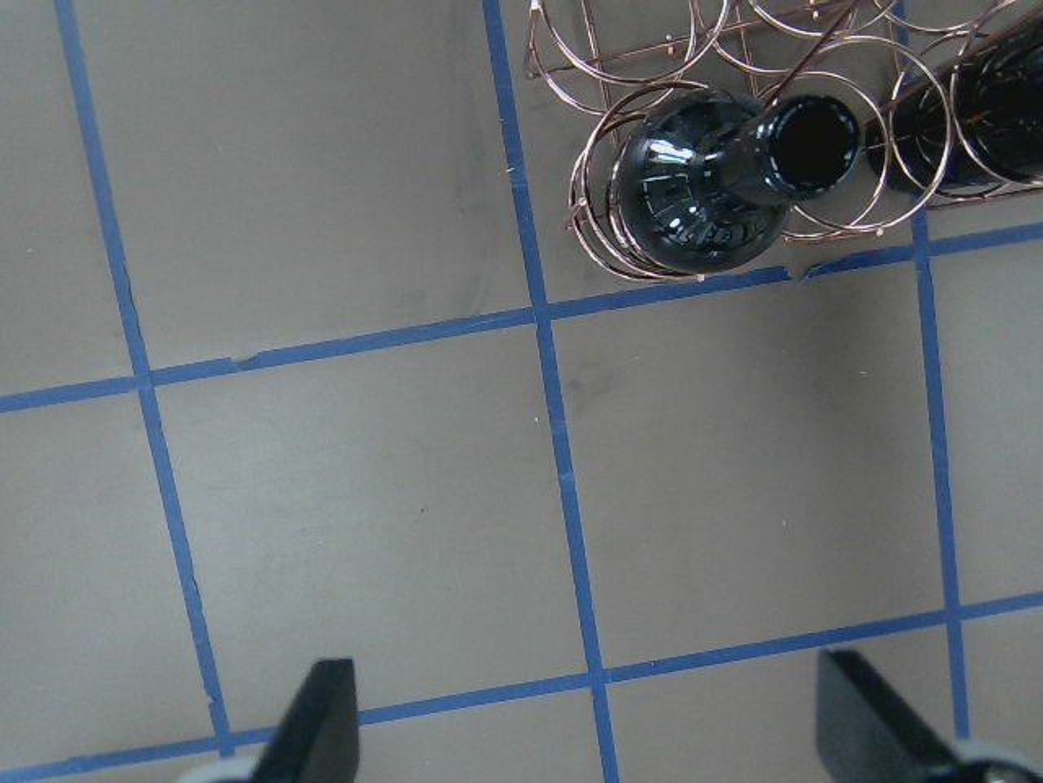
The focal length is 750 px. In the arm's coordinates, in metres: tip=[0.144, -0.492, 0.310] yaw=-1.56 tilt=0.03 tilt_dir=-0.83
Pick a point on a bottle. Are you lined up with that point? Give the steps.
Bottle: at (711, 172)
Spot straight below the gripper: (534, 449)
Offset right in the image ≈ 0.058 m
Offset up in the image ≈ 0.127 m
Image right, in the arm's axes = (cos(yaw), sin(yaw)) = (cos(-1.56), sin(-1.56)) = (0.011, -1.000)
Image up, in the arm's axes = (-sin(yaw), cos(yaw)) = (1.000, 0.011)
Move = offset right × image right + offset up × image up = 0.058 × (0.011, -1.000) + 0.127 × (1.000, 0.011) = (0.128, -0.057) m
New position = tip + move = (0.144, -0.492) + (0.128, -0.057) = (0.272, -0.549) m
Distance to move = √(0.128² + (-0.057)²) = 0.140 m
Lined up (within 0.02 m)? 0.140 ≥ 0.02, so no
